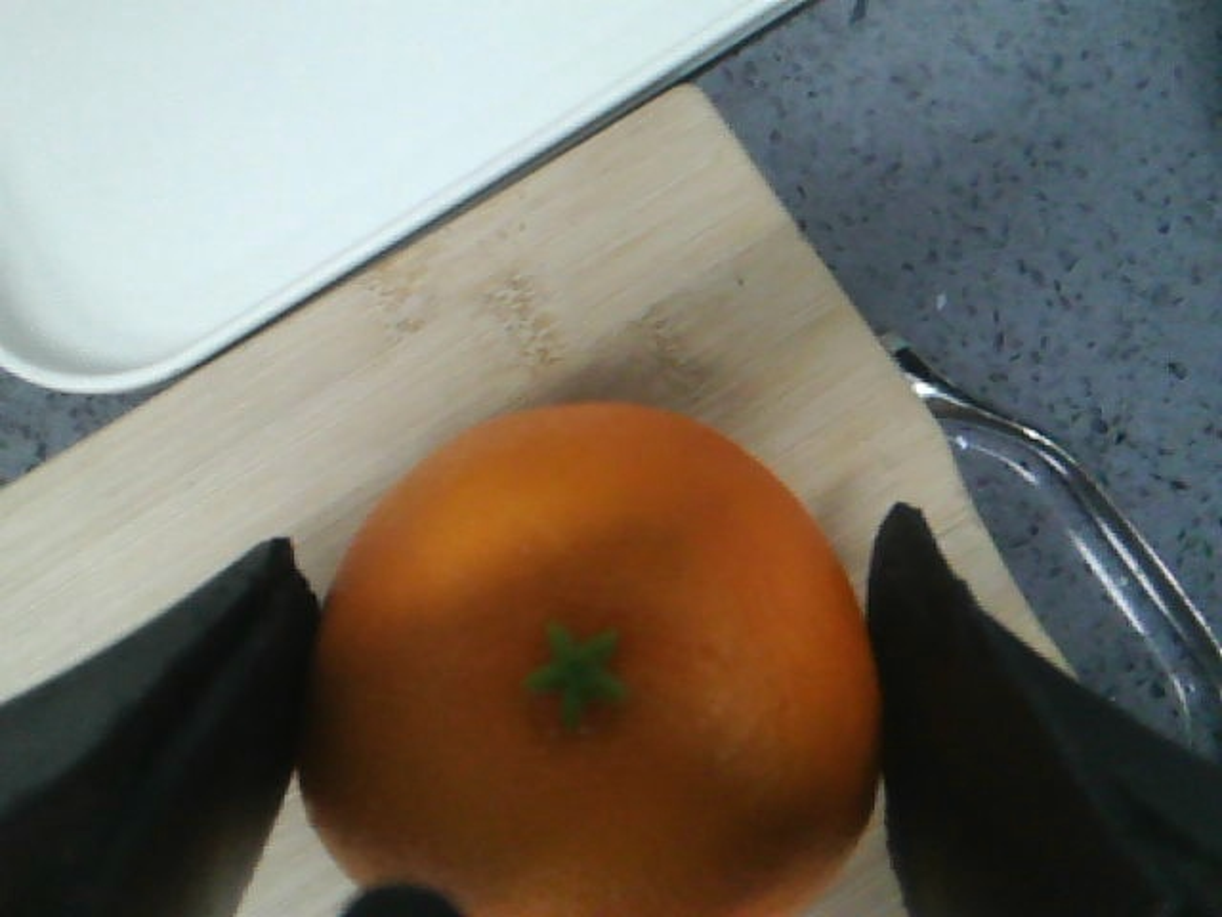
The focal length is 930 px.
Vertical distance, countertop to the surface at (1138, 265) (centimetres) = 0.0
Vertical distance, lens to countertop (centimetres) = 17.2
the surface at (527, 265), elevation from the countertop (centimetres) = 1.6
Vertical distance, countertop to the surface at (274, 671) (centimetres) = 7.3
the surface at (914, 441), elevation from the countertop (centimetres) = 1.5
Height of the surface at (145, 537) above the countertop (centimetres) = 1.6
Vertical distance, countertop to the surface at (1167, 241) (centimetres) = 0.0
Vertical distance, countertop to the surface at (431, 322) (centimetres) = 1.6
